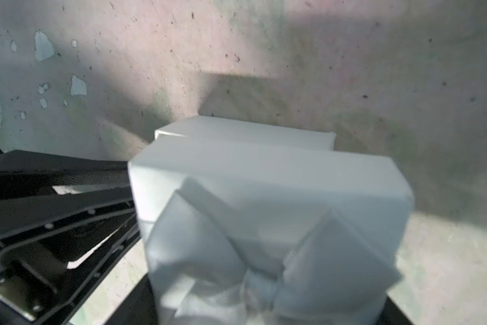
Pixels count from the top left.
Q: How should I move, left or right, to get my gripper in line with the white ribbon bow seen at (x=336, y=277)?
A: Right.
